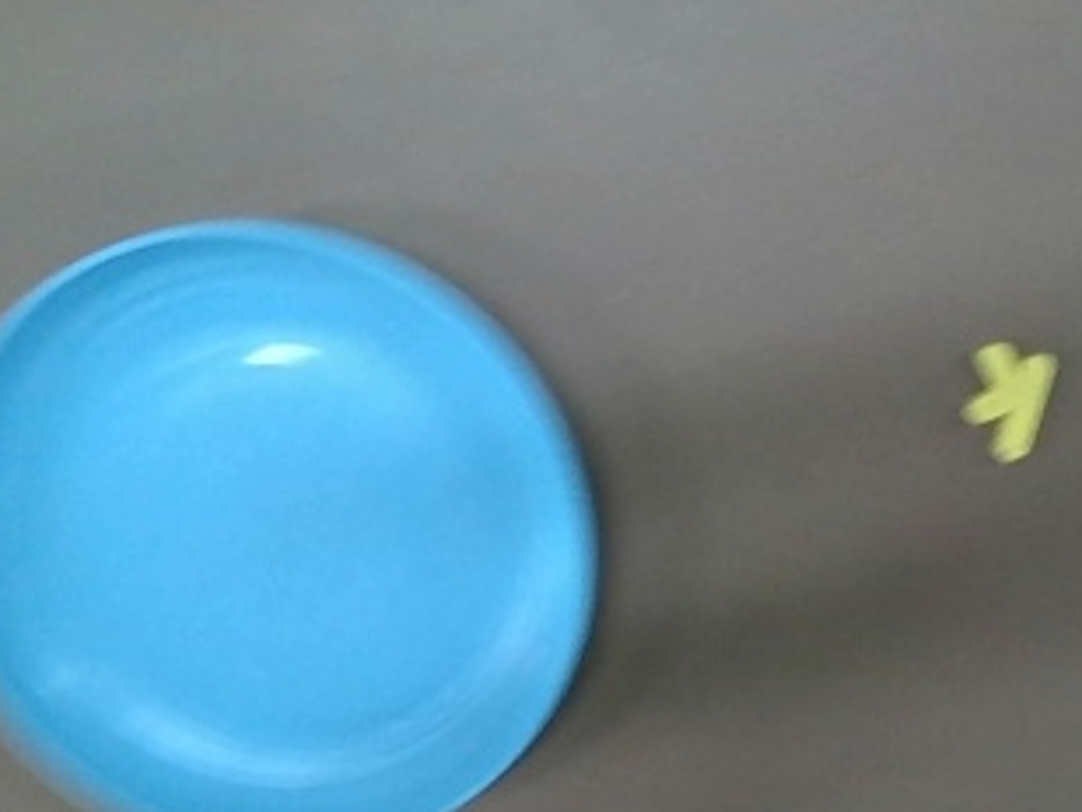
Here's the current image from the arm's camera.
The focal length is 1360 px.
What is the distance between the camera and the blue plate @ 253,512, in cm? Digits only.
42.2
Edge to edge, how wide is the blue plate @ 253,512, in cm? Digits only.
19.8
